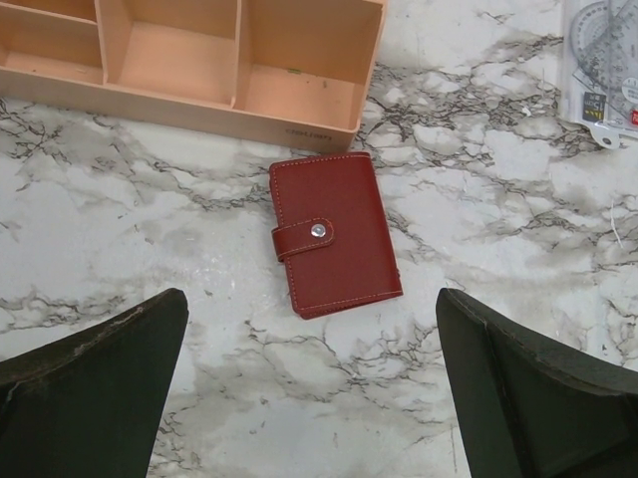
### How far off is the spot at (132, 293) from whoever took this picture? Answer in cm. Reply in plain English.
Seen from the camera, the spot at (132, 293) lies at a depth of 29.1cm.

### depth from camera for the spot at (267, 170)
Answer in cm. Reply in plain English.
In this image, the depth of the spot at (267, 170) is roughly 31.6cm.

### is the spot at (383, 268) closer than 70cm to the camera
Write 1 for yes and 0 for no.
1

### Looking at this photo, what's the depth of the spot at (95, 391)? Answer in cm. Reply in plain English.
The spot at (95, 391) lies at roughly 9.1cm from the camera.

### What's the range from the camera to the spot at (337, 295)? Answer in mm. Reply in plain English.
The spot at (337, 295) appears at a camera distance of 286mm.

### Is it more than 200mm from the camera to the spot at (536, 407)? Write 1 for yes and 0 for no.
0

